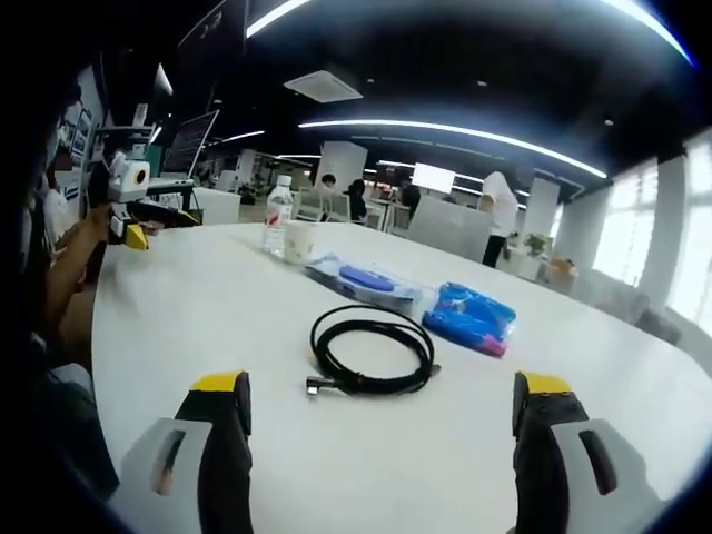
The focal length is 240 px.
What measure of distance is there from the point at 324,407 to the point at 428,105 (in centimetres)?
401.8

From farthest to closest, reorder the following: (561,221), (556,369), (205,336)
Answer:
(561,221) > (556,369) > (205,336)

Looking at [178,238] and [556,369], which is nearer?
[556,369]

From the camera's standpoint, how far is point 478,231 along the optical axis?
115.8 cm

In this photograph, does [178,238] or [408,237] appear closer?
[178,238]

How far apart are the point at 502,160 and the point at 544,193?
1303 mm

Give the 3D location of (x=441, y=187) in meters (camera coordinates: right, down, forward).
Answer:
(0.966, -1.270, 3.330)

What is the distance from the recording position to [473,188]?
455.9 cm

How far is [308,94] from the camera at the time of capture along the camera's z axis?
2948 millimetres

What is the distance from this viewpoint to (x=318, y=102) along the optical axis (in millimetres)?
3494

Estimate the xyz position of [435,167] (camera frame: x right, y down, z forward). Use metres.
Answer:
(0.891, -1.588, 3.291)

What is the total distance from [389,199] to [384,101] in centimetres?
173.6

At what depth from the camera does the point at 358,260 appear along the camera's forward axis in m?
0.593

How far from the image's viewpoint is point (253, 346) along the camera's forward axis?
21.2 centimetres

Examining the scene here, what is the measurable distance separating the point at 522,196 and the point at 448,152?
6.644 feet

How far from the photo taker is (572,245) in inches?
147.84

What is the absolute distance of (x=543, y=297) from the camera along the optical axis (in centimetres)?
68.9

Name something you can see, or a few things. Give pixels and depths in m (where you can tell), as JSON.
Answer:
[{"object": "cable", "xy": [371, 350]}, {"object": "blue packet", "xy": [471, 317], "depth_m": 0.324}]
